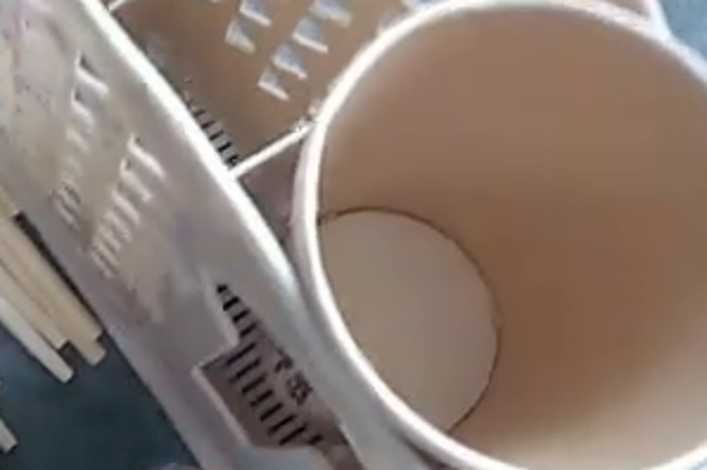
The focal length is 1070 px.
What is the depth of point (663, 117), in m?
0.16
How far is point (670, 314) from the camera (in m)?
0.17
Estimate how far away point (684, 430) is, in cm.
15.1
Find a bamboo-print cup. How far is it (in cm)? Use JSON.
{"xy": [641, 316], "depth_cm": 17.8}
